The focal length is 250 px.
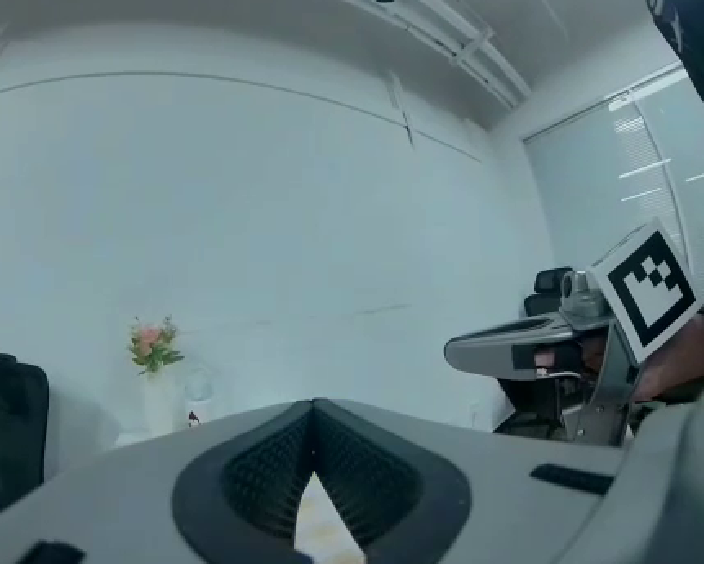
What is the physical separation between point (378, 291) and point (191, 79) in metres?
1.253

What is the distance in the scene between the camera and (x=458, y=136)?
1787 mm

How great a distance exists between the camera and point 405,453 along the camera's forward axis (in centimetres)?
6.6

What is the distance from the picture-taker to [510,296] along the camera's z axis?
6.255ft

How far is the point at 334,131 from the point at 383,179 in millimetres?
338

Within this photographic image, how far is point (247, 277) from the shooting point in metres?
0.798

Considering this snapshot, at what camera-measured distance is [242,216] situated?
810 millimetres

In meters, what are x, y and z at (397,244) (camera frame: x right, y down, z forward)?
(0.225, -0.183, 1.211)

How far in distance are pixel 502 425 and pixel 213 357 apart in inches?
79.86

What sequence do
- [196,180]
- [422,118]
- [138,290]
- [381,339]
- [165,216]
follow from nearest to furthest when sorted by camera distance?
[138,290]
[165,216]
[196,180]
[381,339]
[422,118]

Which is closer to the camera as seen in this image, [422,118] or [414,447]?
[414,447]

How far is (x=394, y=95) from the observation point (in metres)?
1.423

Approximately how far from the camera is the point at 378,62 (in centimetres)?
142.1

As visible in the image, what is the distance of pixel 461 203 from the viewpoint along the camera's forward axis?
1.612 metres

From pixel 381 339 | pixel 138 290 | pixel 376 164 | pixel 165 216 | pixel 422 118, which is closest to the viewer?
pixel 138 290

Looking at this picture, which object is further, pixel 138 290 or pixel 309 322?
pixel 309 322

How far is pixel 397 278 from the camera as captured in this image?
118.0 cm

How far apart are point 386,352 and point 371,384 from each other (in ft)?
0.520

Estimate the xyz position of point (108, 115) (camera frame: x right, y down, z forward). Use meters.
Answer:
(-0.877, -0.648, 0.540)

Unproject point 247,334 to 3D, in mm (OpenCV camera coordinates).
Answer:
(-352, 181, 777)

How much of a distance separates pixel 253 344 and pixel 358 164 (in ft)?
3.095

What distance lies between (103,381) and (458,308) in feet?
5.500

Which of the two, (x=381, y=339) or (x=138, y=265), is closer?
(x=138, y=265)
